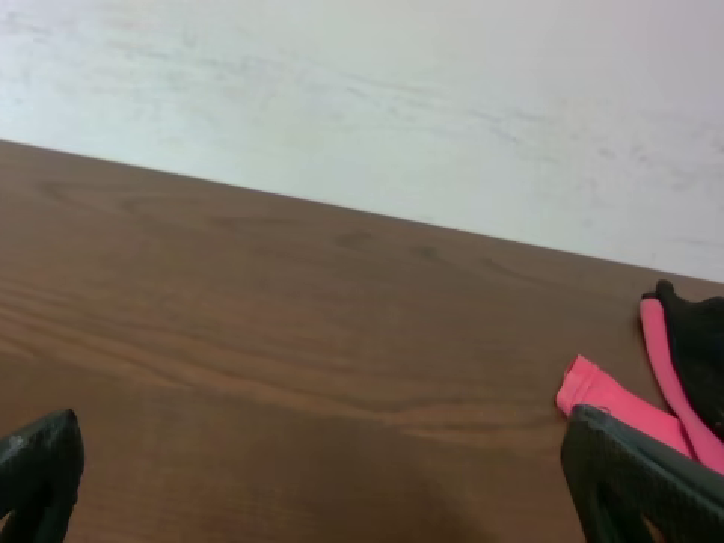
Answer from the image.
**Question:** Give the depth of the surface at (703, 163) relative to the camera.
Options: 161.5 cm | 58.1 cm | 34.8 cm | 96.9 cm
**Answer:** 58.1 cm

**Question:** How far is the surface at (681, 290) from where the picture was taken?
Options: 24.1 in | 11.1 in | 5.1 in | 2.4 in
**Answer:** 24.1 in

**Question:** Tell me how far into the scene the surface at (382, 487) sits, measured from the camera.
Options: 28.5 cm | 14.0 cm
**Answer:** 28.5 cm

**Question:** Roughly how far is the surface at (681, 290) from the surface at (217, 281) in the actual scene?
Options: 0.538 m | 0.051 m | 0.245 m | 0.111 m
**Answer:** 0.538 m

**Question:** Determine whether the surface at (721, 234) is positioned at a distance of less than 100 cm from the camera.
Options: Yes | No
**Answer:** Yes

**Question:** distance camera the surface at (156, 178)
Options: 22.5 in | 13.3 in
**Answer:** 22.5 in

